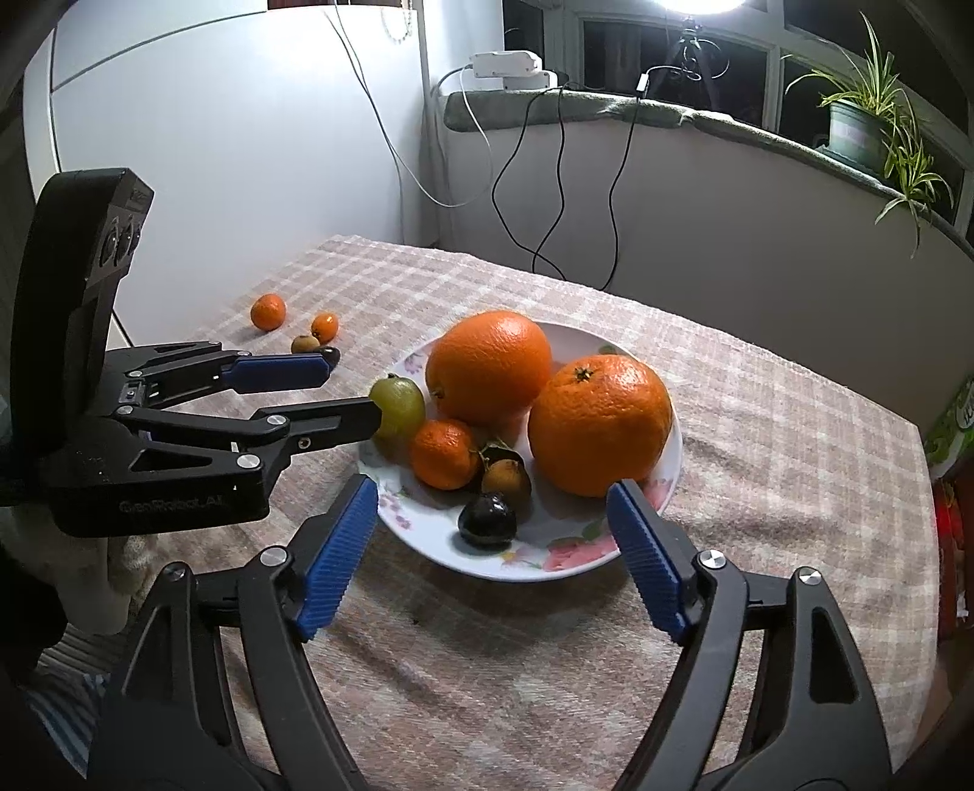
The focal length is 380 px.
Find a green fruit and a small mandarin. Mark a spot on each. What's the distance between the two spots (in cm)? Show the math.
Green fruit: at (399, 404), depth ≈ 18.8 cm
Small mandarin: at (444, 454), depth ≈ 18.1 cm
Difference across the image ≈ 3.4 cm
Depth difference = 18.8 − 18.1 = 0.7 cm
Straight-line distance = √(difference across the image² + depth difference²) = √(3.4² + 0.7²) = 3.5 cm
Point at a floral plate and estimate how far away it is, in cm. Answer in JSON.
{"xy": [572, 557], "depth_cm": 14.8}
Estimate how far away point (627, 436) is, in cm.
15.4
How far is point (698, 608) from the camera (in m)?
0.06
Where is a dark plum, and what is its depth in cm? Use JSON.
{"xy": [487, 519], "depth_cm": 15.8}
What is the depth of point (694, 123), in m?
0.38
